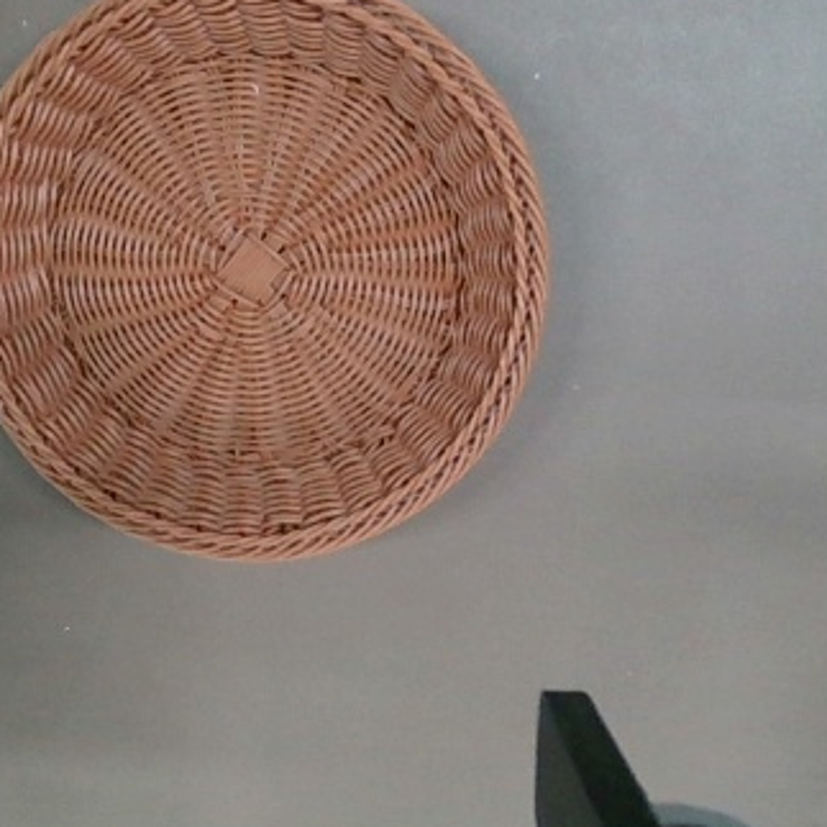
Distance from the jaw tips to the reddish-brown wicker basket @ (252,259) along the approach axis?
14.9 inches.
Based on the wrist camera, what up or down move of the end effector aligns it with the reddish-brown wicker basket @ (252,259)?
2.3 inches up.
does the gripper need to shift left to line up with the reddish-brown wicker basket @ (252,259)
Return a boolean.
True
